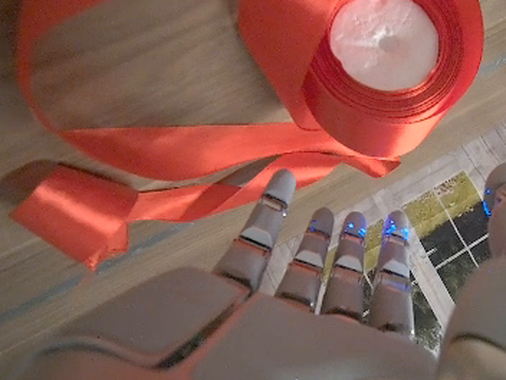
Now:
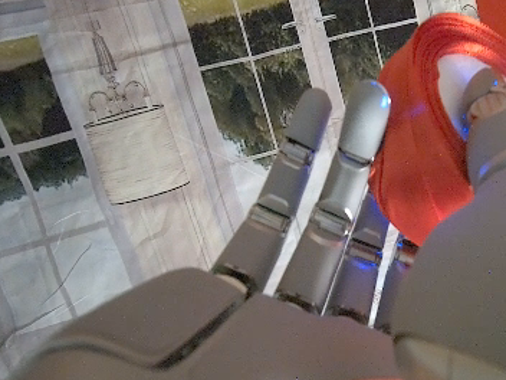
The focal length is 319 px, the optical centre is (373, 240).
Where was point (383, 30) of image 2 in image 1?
[475, 247]
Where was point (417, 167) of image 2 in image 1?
out of view
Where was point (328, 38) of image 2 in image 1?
[435, 268]
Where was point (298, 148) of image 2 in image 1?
moved
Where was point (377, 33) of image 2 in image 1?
[471, 251]
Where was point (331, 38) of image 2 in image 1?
[437, 267]
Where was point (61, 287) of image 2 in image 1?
out of view
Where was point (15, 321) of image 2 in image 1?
out of view
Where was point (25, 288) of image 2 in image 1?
out of view
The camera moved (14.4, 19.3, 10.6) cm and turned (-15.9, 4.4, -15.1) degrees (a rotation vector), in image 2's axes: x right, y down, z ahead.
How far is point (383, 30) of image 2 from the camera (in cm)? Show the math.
Same point in image 1: (475, 247)
Lens distortion: small, but non-square pixels can throw off triangulation
Depth by eye ≈ 50.4 cm
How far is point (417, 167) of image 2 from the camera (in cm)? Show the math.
Same point in image 1: out of view, so can't triangulate
Depth by eye ≈ 11.1 cm
